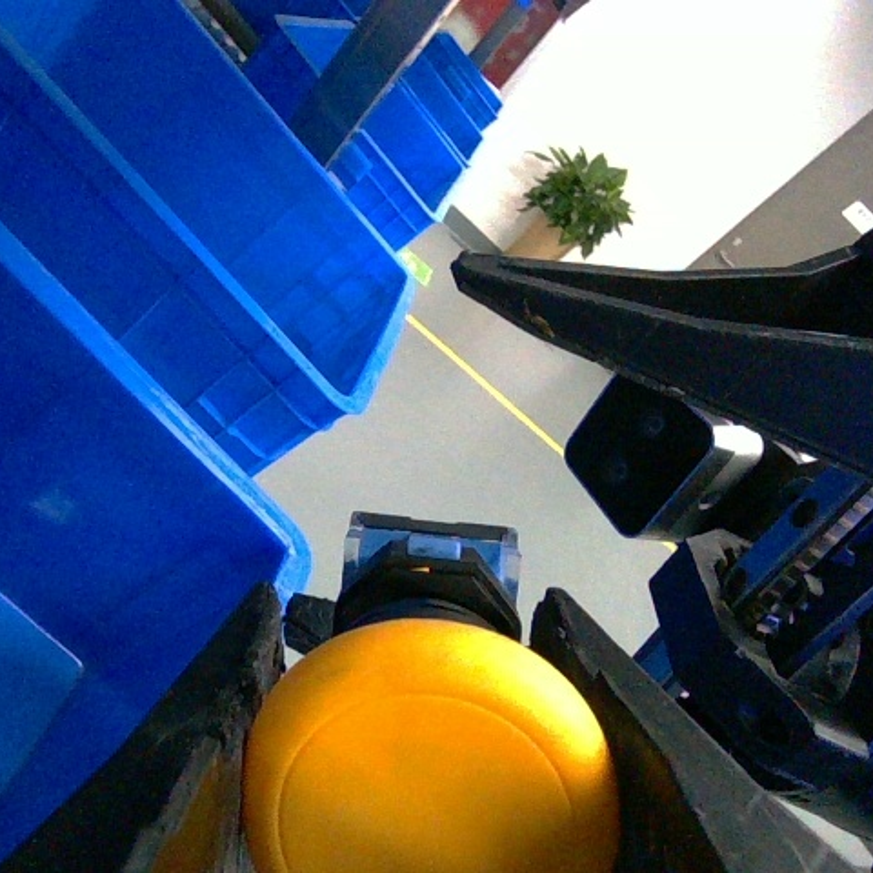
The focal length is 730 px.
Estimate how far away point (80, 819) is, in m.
0.06
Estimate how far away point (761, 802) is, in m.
0.06
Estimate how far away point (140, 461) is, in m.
0.34
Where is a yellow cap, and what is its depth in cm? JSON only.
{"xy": [421, 746], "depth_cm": 7.1}
